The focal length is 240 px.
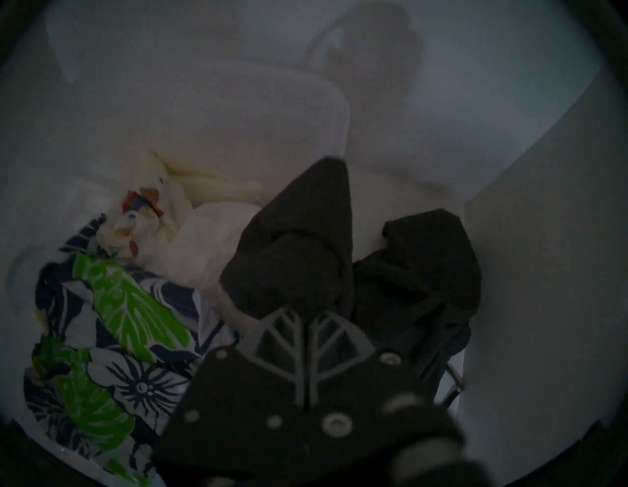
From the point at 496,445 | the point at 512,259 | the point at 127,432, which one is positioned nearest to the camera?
the point at 127,432

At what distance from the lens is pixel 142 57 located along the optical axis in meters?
0.34

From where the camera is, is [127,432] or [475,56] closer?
[127,432]

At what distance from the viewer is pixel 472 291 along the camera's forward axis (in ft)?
1.04

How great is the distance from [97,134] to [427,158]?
2.219 ft

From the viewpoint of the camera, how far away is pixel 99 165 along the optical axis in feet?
1.30

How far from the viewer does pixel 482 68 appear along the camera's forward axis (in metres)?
0.25

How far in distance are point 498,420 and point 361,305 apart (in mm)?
258

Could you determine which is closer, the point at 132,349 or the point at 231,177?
the point at 132,349

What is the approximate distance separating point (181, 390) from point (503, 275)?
0.45 metres

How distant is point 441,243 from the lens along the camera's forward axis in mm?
355

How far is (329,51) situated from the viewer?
0.30 meters

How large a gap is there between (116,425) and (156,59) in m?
0.52

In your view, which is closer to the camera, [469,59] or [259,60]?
[469,59]

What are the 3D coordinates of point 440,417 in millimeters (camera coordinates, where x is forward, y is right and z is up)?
(49, 31, -42)

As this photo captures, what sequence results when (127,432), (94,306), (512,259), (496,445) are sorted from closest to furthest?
(127,432) < (94,306) < (496,445) < (512,259)

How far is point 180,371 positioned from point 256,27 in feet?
1.39

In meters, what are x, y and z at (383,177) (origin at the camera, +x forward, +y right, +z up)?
(0.477, 0.148, 0.127)

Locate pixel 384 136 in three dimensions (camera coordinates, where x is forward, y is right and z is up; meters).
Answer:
(0.400, 0.129, 0.180)

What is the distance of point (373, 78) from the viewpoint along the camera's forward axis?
1.037 ft

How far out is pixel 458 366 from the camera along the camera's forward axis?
14.11 inches

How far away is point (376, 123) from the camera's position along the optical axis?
0.38 m
